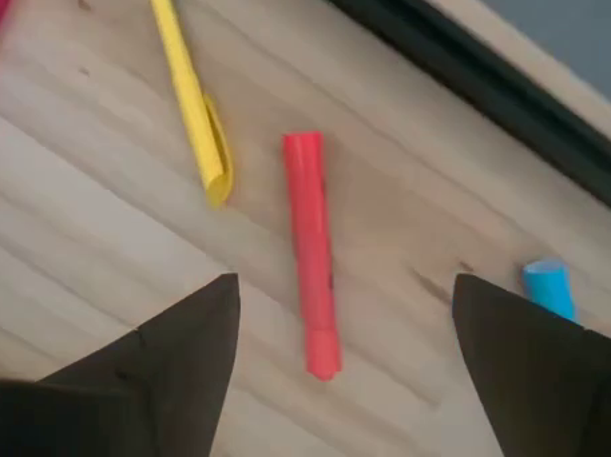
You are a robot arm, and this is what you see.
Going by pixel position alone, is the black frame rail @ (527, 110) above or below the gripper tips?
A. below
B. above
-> B. above
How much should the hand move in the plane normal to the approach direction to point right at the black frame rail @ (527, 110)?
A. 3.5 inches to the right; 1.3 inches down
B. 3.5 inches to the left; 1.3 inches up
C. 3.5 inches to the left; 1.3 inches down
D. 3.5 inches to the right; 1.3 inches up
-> D. 3.5 inches to the right; 1.3 inches up
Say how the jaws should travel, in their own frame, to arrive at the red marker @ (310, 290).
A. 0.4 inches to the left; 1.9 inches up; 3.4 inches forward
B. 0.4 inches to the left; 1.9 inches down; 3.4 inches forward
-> B. 0.4 inches to the left; 1.9 inches down; 3.4 inches forward
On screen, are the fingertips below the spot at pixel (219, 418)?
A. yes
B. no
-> B. no
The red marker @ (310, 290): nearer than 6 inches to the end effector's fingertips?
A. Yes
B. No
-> A. Yes
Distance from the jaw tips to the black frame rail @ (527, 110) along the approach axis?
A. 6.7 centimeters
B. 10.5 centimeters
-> B. 10.5 centimeters
